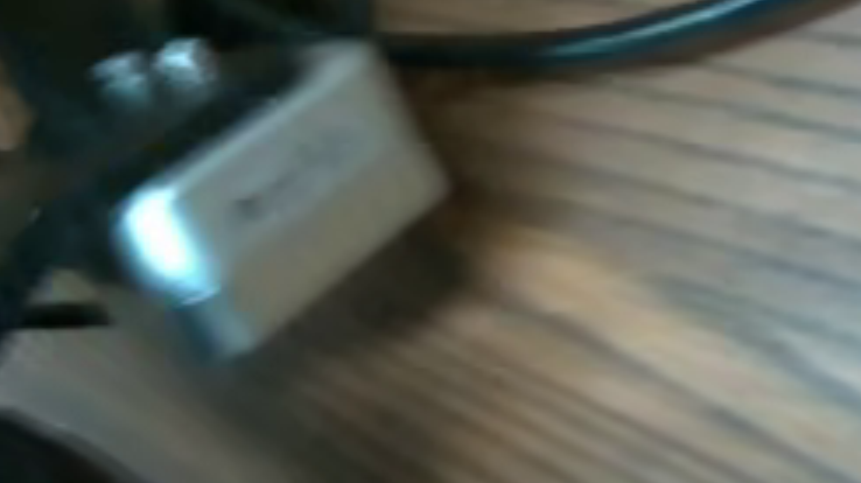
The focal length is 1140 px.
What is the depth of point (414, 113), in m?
0.205
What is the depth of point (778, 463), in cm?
17.4
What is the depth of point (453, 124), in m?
0.201
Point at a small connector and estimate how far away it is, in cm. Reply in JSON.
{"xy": [285, 201], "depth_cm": 14.9}
